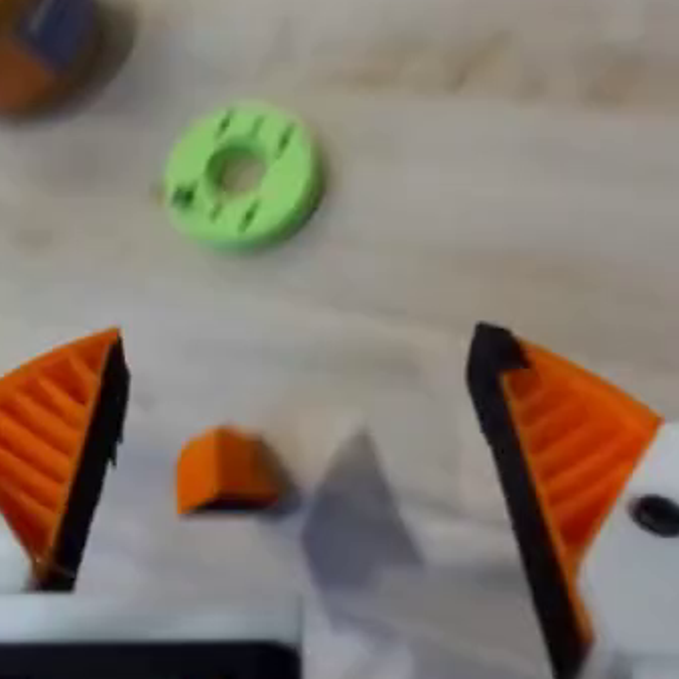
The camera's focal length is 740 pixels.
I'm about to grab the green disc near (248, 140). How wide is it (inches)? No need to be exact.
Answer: Roughly 3 in.
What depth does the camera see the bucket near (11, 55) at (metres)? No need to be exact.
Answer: Roughly 0.42 m.
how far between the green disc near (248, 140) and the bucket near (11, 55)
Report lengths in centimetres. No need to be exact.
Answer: Roughly 15 cm.
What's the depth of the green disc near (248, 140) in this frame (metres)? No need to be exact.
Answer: Roughly 0.41 m.
